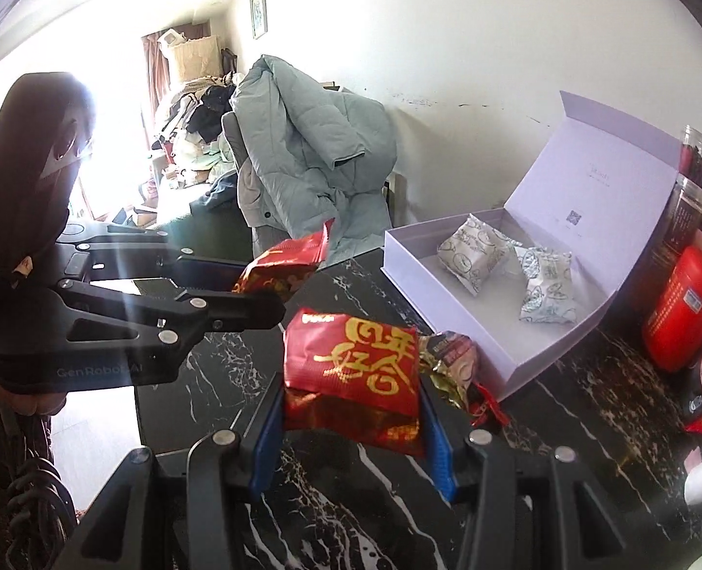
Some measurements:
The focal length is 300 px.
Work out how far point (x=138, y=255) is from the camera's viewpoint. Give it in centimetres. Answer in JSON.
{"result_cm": 13.1}
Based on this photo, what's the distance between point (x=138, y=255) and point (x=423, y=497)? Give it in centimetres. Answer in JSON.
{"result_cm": 25.0}
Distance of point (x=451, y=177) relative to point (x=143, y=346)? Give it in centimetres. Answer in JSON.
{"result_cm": 84.1}
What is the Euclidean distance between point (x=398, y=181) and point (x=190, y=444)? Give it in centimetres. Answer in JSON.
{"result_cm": 96.9}
